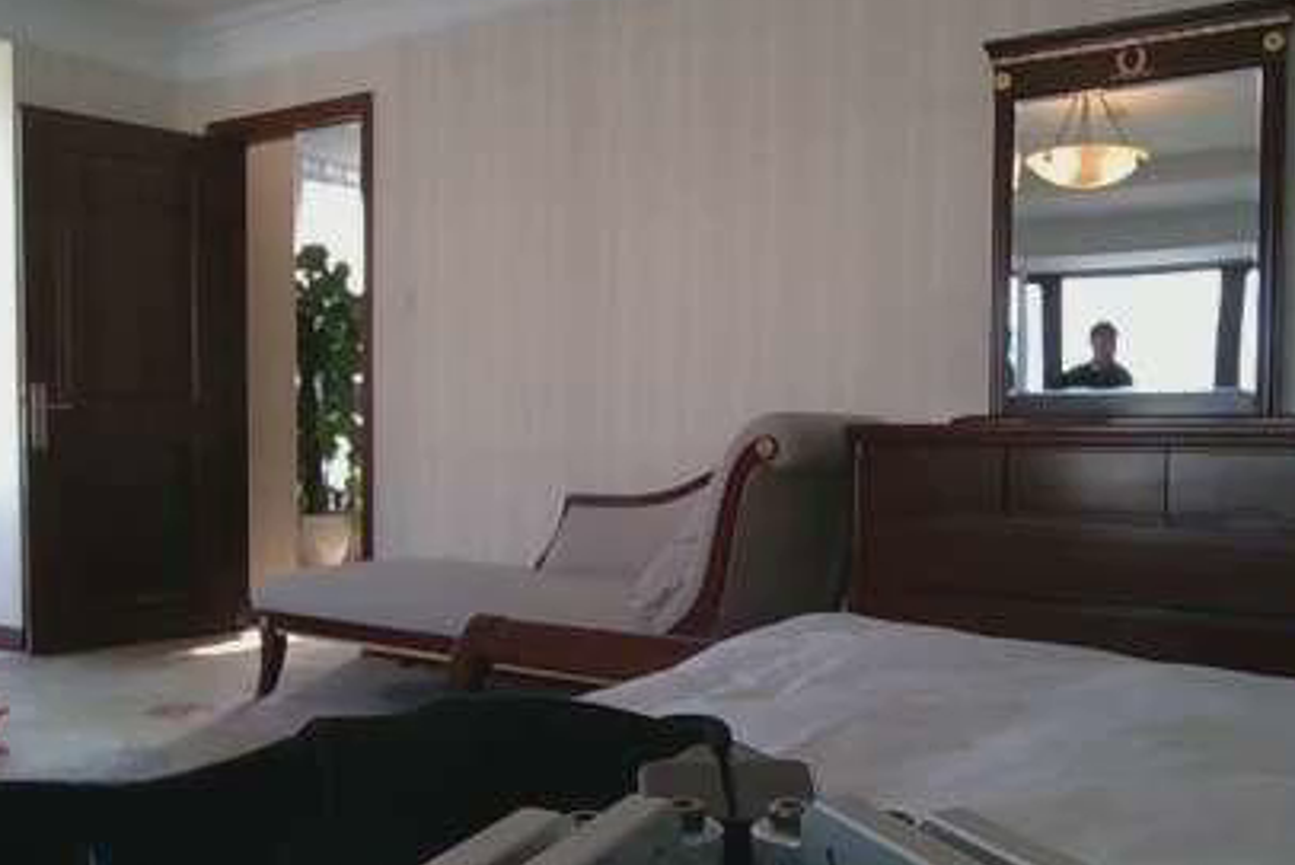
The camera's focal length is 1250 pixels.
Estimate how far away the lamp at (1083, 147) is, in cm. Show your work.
Actual span ~ 19.8 cm
Edges: (1061, 125), (1115, 179)
Apparent span = sqrt((1115 - 1061)**2 + (179 - 125)**2) = 76 px
Distance = focal length * actual span / apparent span = 1250 * 19.8 / 76 = 325.7 cm
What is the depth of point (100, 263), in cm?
464.3
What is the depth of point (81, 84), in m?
4.655
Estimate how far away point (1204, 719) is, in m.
0.984
